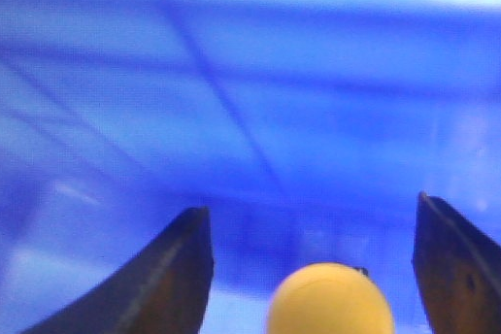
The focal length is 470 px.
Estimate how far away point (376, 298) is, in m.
0.14
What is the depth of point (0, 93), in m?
0.16
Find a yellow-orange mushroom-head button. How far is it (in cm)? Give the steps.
Position in the image: (328, 308)
Opposite edges: (270, 307), (388, 307)
Span in pixels = 388 - 270 = 118 px
Actual span ≈ 3.6 cm
Distance from the camera = focal length * actual span / span in pixels = 470 * 3.6 / 118 = 14.3 cm
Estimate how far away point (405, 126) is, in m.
0.13
